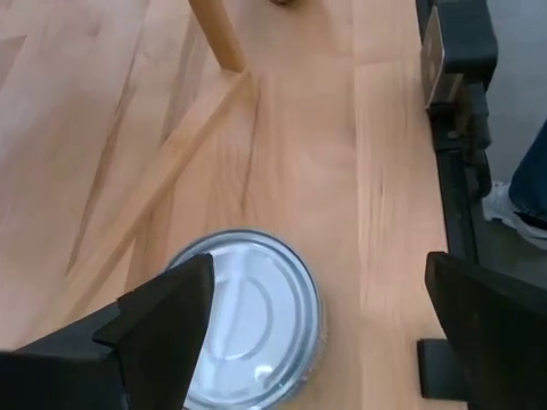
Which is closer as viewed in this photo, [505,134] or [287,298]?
[287,298]

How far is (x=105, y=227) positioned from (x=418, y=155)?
206 millimetres

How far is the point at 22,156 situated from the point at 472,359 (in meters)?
0.343

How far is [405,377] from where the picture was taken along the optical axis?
16.9cm

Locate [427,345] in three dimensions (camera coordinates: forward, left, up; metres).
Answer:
(0.167, -0.071, -0.065)

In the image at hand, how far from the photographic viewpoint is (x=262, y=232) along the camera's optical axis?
18.3cm

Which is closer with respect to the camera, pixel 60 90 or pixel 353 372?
pixel 353 372

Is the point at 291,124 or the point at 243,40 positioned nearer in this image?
the point at 291,124

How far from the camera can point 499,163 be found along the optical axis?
38.07 inches

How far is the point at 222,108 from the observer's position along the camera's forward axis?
266mm

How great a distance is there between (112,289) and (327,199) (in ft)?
0.466

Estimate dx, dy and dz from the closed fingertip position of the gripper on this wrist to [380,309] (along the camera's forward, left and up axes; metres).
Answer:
(0.076, -0.041, -0.033)

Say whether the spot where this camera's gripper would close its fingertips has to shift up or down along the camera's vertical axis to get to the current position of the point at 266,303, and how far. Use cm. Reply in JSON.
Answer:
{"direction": "down", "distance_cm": 2.5}

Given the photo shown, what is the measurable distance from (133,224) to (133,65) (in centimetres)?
15.8

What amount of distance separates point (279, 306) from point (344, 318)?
4.2cm

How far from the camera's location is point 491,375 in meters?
0.075

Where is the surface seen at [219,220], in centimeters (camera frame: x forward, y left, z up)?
(23.1, 3.3, -1.0)

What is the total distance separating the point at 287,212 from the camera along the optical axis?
22.2 centimetres

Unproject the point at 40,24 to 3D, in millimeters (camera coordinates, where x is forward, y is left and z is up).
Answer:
(387, 241, 187)

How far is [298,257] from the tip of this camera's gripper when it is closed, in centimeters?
6.5

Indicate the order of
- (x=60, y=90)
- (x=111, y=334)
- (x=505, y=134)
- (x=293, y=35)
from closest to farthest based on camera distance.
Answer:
(x=111, y=334) < (x=293, y=35) < (x=60, y=90) < (x=505, y=134)

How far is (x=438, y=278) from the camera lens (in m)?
0.096

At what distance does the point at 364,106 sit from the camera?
24.2 cm

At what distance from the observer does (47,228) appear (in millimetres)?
264

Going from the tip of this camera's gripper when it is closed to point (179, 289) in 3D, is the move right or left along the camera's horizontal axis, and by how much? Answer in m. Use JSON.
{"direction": "left", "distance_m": 0.034}

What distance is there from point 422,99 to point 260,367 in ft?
0.612

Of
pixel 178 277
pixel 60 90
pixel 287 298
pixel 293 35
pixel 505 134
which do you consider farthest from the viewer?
pixel 505 134
